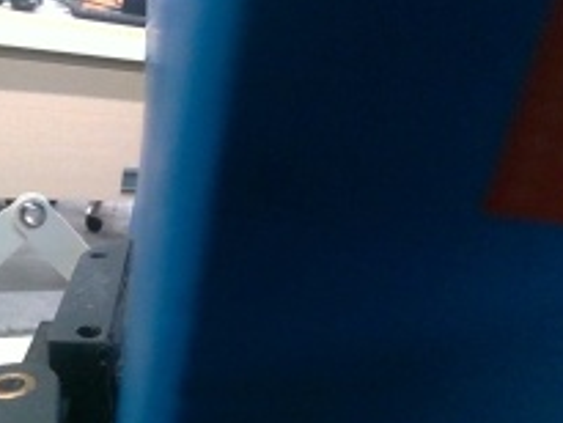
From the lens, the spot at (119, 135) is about 146 cm away.
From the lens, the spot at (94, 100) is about 140 cm away.
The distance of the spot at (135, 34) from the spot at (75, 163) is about 35 cm.
